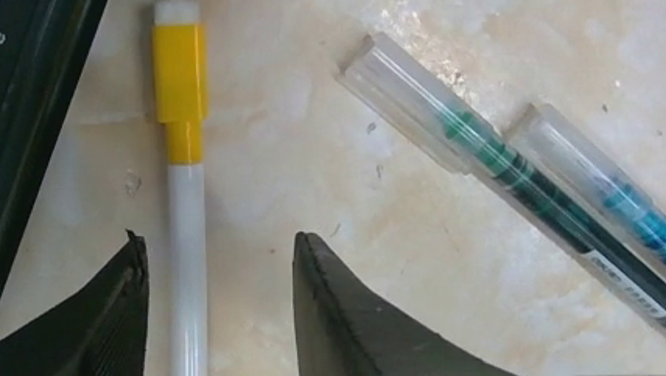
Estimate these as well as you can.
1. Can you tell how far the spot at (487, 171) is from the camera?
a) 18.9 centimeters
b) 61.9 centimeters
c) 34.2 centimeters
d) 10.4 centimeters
a) 18.9 centimeters
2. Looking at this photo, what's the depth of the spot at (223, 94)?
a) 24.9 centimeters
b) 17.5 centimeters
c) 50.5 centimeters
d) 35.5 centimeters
b) 17.5 centimeters
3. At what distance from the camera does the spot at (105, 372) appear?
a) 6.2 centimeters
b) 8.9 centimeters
b) 8.9 centimeters
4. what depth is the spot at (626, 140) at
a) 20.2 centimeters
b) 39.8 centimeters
a) 20.2 centimeters
